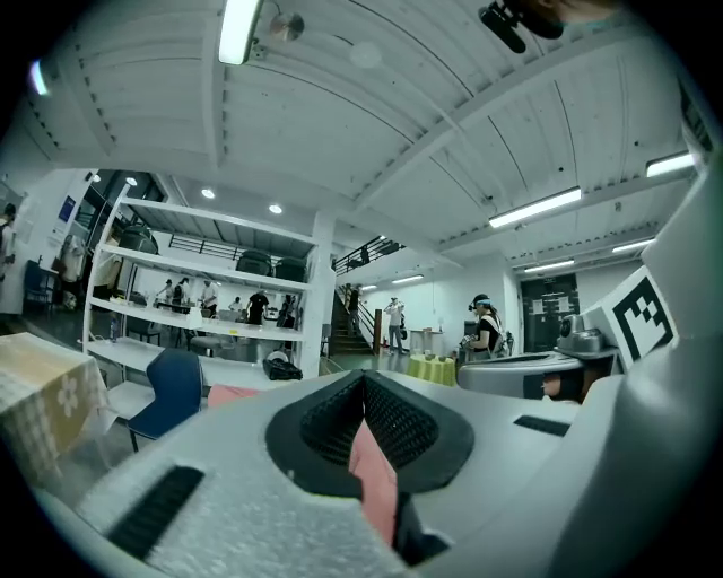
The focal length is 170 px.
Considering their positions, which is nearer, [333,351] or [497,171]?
[497,171]

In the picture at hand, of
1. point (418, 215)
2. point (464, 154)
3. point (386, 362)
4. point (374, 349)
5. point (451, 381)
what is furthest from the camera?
point (374, 349)

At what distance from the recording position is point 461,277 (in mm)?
3845

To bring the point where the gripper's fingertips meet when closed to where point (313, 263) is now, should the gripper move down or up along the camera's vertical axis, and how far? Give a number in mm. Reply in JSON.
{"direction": "up", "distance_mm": 264}

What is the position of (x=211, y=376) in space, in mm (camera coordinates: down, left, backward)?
(692, 1148, -965)

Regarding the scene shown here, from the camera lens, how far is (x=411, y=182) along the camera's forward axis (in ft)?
6.12

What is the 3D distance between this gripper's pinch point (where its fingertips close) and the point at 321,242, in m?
1.49

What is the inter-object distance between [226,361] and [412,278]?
180.17 inches

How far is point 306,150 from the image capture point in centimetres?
150.2

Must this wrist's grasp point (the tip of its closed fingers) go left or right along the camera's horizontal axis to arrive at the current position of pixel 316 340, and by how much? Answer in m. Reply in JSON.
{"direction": "left", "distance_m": 0.488}

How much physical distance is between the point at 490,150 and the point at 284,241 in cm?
224.1

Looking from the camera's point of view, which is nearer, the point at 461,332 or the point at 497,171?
the point at 497,171

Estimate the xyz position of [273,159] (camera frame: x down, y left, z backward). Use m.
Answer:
(-1.480, 1.018, -1.582)

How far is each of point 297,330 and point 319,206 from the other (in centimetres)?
155.7

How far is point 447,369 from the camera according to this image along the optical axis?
1.89 meters

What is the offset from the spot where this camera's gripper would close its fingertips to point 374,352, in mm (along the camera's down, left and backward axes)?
(1702, -334, -4211)

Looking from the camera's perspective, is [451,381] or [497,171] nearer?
[497,171]

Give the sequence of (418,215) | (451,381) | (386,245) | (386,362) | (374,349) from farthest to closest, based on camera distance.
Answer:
(386,245) → (374,349) → (386,362) → (418,215) → (451,381)

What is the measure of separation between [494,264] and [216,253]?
27.855 feet

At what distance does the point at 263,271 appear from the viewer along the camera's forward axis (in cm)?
134.2

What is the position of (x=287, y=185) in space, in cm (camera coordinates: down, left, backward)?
(-126.6, 92.6, -185.4)

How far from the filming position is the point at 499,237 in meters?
2.68

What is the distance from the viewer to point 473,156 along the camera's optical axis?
1.32 m

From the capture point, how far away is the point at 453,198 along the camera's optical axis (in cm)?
200.5

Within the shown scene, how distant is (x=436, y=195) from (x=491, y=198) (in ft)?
2.59

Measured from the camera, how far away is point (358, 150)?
1501 mm

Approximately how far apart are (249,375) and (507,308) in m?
4.56
